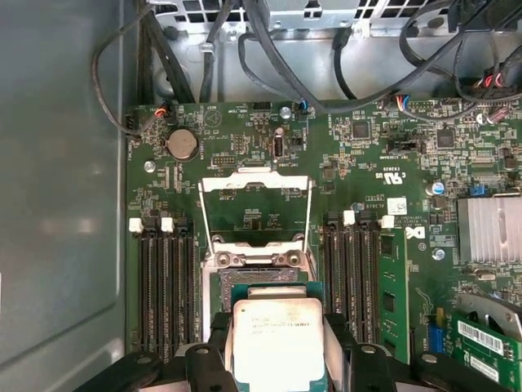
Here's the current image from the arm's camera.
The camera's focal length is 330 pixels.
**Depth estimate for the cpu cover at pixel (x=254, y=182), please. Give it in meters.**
0.221 meters.

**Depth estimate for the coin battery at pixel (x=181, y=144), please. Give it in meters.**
0.218 meters.

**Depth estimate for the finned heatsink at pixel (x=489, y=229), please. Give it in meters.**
0.205 meters.

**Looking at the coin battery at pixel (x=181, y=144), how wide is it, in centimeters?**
2.2 centimeters.

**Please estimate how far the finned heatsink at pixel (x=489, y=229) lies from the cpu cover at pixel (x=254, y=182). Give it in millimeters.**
155 millimeters.

